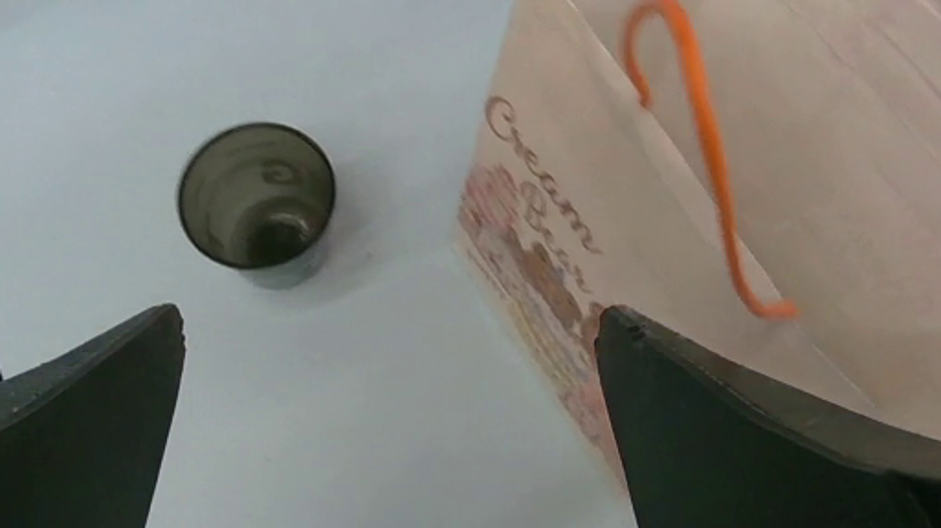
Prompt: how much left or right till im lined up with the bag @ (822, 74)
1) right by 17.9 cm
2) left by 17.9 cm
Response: 1

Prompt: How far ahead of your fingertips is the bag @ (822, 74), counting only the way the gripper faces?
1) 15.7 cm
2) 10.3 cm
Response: 1

